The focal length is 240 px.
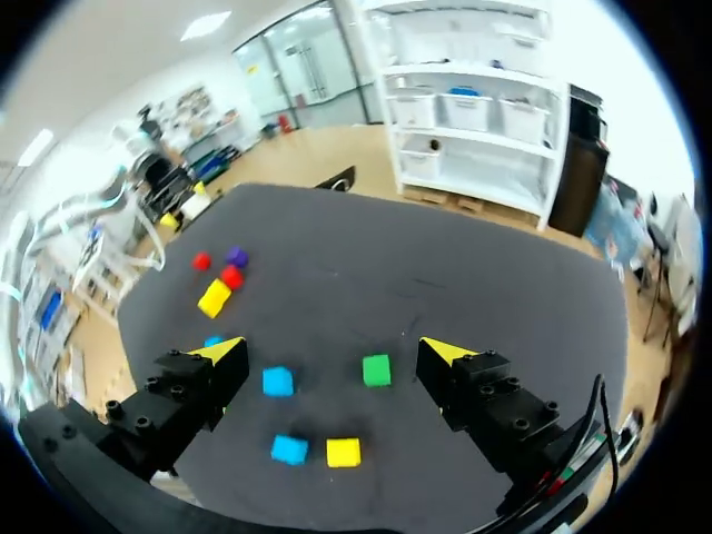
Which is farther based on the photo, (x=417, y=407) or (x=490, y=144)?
(x=490, y=144)

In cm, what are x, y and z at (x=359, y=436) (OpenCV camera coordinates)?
(2.3, 20.7, 21.5)

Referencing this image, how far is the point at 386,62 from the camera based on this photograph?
50.37 inches

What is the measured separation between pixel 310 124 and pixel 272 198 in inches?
167.26

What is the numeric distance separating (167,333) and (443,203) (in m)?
1.715

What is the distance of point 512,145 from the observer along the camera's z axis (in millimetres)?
970

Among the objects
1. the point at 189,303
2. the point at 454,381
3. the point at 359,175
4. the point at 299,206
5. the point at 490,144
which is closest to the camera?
the point at 454,381

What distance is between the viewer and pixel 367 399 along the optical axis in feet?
0.807

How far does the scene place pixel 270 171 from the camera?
2.858 m

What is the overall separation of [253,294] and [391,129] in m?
1.449

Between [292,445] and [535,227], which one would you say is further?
[535,227]

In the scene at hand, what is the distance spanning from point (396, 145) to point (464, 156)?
700mm

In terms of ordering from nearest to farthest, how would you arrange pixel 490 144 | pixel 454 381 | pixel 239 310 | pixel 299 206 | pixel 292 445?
pixel 454 381 → pixel 292 445 → pixel 239 310 → pixel 299 206 → pixel 490 144

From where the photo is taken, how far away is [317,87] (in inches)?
131.95

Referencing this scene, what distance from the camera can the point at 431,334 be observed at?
283mm

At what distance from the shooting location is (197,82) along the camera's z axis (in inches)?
116.22

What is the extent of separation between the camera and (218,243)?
565mm

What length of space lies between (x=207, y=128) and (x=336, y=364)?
16.308 feet

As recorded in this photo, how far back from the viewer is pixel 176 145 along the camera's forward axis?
3169 millimetres

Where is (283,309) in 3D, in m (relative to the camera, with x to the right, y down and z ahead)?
(-0.093, 0.083, 0.370)

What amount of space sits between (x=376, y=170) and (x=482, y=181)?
3.457 feet

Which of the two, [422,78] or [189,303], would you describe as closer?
[189,303]

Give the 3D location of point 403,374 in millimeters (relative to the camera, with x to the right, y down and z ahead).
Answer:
(77, 142, 257)
